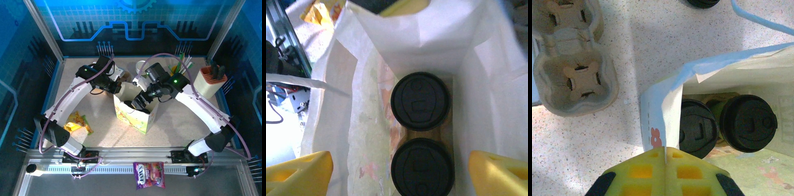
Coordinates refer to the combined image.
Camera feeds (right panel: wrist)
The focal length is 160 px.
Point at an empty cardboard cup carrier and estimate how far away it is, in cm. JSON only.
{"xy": [573, 61], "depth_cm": 24.6}
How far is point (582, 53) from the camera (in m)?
0.234
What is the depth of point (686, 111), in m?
0.205
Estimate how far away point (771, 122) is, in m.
0.235
